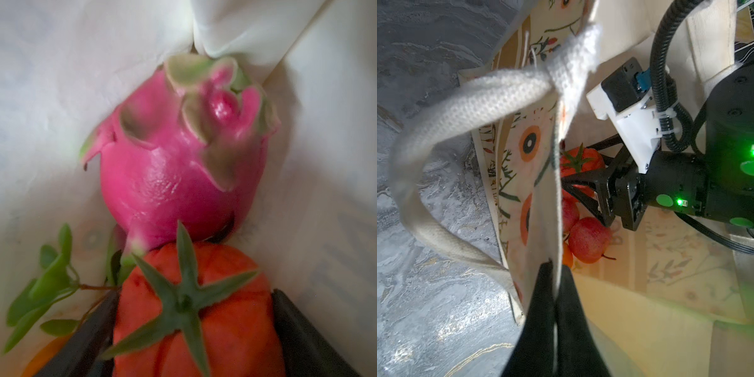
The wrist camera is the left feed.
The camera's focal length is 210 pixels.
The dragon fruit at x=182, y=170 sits 5.8 cm from the gripper's fingertips.
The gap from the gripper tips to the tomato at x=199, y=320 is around 3.2 cm.
